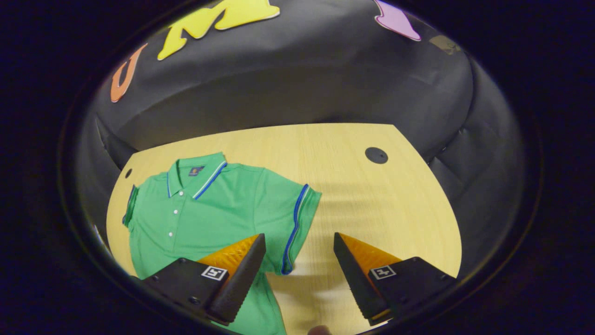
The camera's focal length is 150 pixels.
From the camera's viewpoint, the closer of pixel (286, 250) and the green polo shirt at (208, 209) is pixel (286, 250).
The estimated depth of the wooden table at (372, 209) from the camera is 0.21 m.
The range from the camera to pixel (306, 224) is 0.20 m.
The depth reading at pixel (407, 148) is 0.30 m.
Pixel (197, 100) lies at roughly 0.28 m from the camera.
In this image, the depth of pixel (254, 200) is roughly 0.23 m.
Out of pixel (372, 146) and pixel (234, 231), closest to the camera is pixel (234, 231).
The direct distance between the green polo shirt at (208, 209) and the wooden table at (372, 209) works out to 0.27 m.
